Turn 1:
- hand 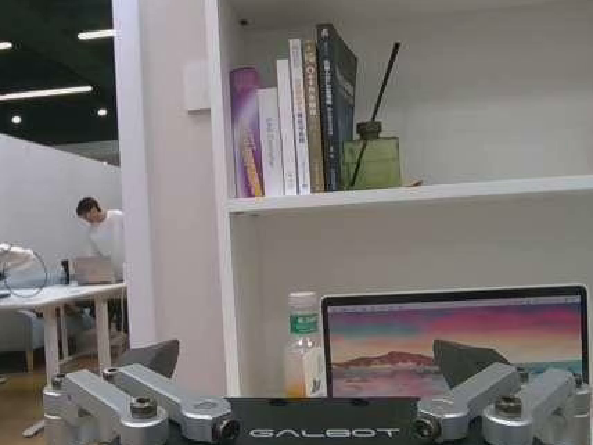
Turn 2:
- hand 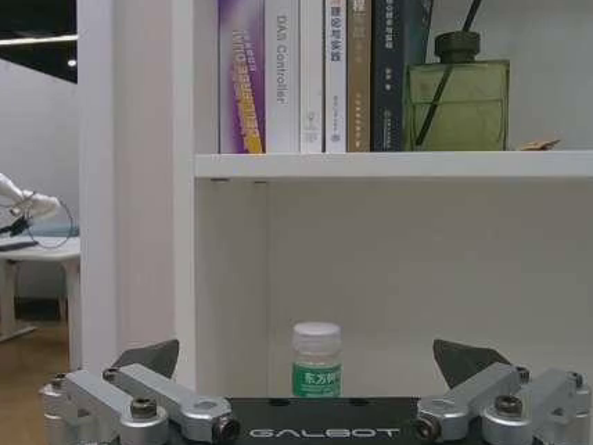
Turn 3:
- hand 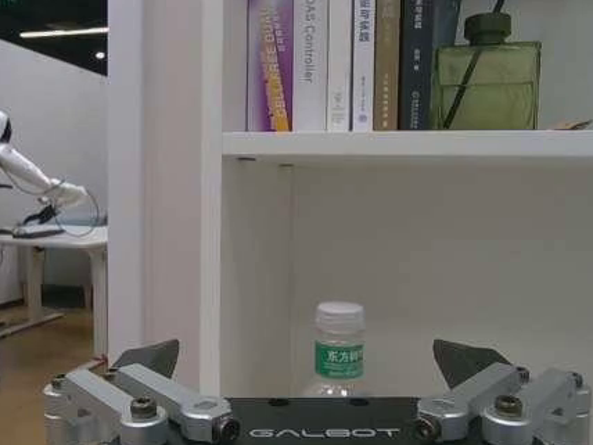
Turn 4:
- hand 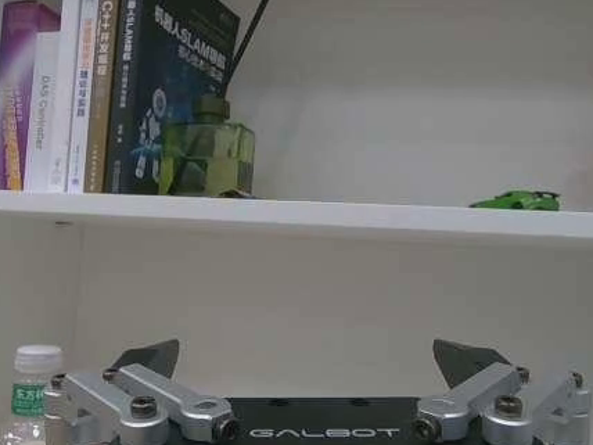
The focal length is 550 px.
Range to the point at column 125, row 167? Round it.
Seen from the camera, the point at column 125, row 167 lies at a depth of 50 centimetres.
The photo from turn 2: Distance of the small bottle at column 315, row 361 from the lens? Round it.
The z-distance from the camera to the small bottle at column 315, row 361 is 43 centimetres.
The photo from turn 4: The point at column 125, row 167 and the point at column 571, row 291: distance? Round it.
distance from the point at column 125, row 167 to the point at column 571, row 291 is roughly 48 centimetres
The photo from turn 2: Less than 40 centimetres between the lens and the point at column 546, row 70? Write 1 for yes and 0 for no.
0
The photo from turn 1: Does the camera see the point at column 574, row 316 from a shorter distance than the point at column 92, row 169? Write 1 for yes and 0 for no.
1
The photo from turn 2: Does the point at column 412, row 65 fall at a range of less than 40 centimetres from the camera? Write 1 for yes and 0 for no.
0
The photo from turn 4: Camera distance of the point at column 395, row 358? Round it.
The camera sees the point at column 395, row 358 at a depth of 62 centimetres.
